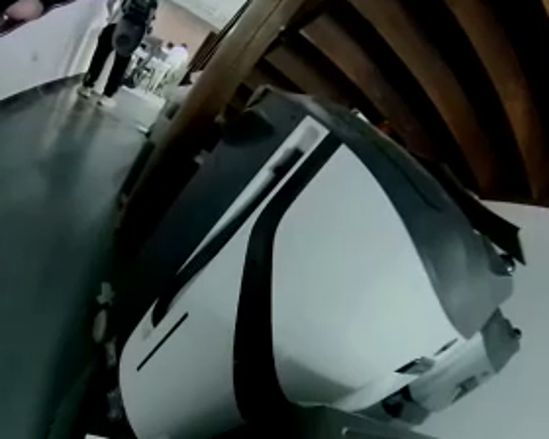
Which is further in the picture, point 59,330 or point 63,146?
point 63,146

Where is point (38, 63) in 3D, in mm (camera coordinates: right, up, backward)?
(-1953, 1610, -2190)

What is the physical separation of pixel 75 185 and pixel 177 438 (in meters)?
1.711

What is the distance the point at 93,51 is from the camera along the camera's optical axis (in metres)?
3.706

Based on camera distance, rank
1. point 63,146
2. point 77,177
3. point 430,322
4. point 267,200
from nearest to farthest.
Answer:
point 430,322 < point 267,200 < point 77,177 < point 63,146

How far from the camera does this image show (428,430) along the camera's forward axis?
1122mm

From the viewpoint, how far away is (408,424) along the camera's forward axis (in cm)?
107.0

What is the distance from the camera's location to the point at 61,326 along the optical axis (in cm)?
85.2

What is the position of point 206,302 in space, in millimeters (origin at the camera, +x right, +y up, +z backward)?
(-127, -157, -547)

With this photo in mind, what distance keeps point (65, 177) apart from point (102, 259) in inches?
30.40

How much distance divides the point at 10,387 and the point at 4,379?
0.033 metres

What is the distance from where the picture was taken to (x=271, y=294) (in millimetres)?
482

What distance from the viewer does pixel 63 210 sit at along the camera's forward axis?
1379 millimetres

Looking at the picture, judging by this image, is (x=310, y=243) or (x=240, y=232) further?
(x=240, y=232)

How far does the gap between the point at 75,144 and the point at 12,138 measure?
52.8 centimetres

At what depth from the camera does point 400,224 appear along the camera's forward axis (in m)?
0.412

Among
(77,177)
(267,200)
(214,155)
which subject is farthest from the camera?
(77,177)

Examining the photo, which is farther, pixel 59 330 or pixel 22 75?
pixel 22 75

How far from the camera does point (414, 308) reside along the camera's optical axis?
40.4cm

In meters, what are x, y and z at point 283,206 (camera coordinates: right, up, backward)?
(0.015, 0.022, -0.526)

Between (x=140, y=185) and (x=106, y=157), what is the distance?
40.79 inches

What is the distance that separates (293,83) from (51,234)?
1.434 metres

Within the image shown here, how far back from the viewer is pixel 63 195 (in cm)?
148.9
